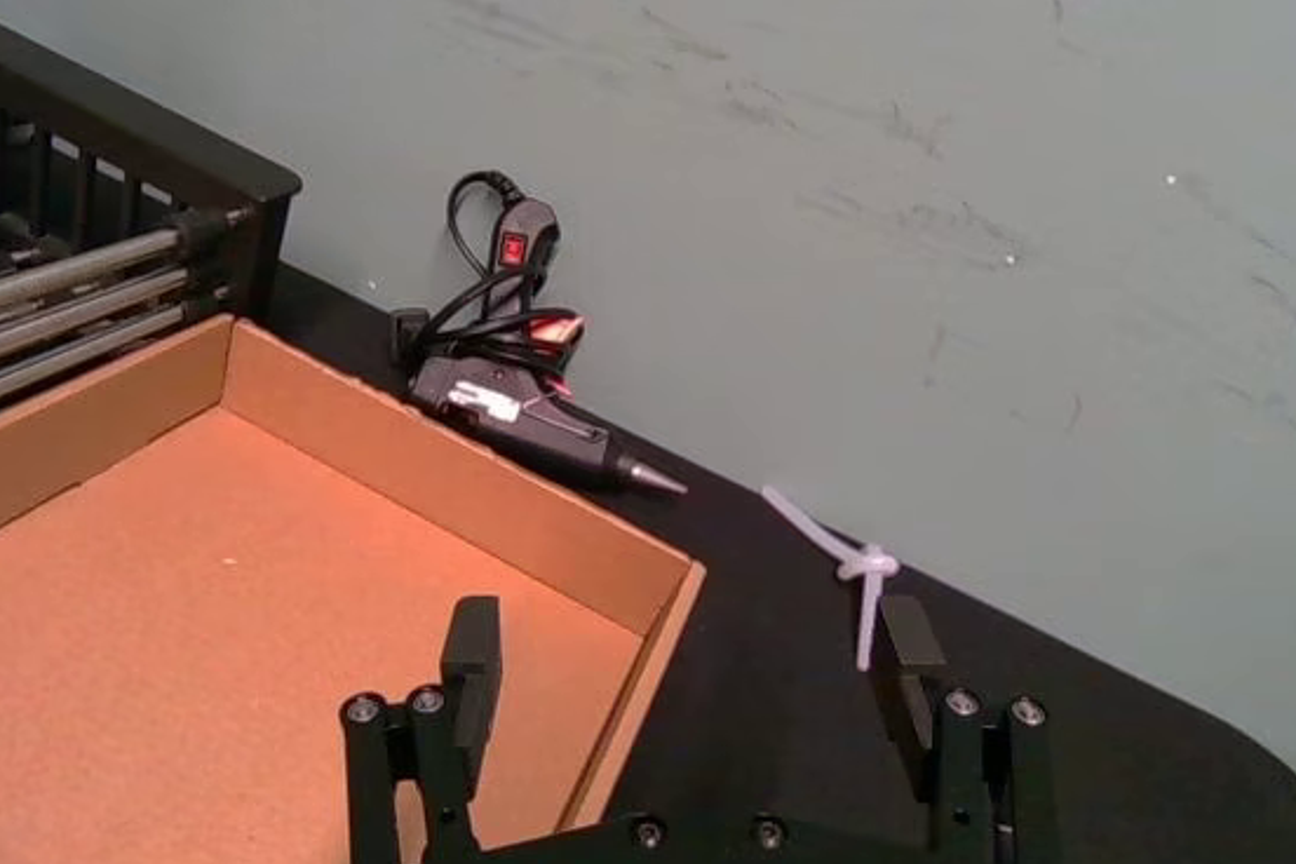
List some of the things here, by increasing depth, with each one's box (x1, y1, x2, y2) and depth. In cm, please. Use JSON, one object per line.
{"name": "white zip tie", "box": [761, 486, 899, 671], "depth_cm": 38.7}
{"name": "black glue gun", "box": [392, 171, 686, 493], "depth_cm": 38.9}

